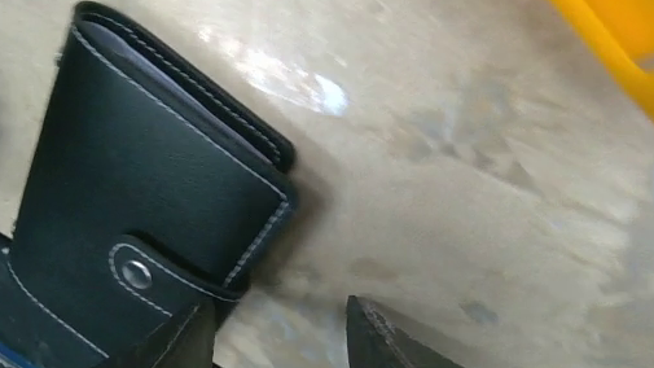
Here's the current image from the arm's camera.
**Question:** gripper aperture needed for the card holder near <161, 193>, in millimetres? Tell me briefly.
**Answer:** The real-world width of the card holder near <161, 193> is close to 74 millimetres.

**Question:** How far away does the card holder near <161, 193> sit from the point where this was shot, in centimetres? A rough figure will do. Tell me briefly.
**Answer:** The card holder near <161, 193> is at a depth of 14 centimetres.

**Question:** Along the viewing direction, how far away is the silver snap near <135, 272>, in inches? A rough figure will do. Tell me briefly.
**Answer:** The silver snap near <135, 272> lies at roughly 6 inches from the camera.

